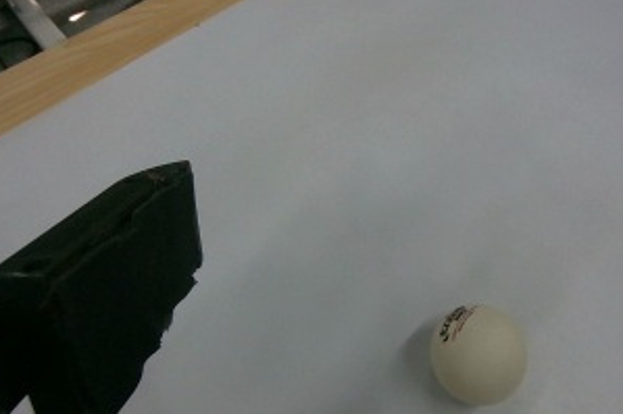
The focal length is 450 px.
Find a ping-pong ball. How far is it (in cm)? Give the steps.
Pixel: (480, 354)
Opposite edges: (432, 355), (526, 355)
Size in the image = 526 - 432 = 94 px
Physical size ≈ 3.8 cm
Distance from the camera = focal length × physical size / size in the image = 450 × 3.8 / 94 = 18.2 cm
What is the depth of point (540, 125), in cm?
28.8
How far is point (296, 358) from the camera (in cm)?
21.1
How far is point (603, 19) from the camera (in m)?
0.348
